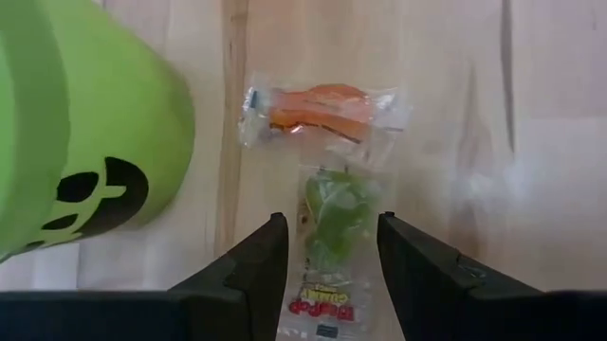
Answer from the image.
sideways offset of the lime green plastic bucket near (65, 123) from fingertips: 0.081 m to the left
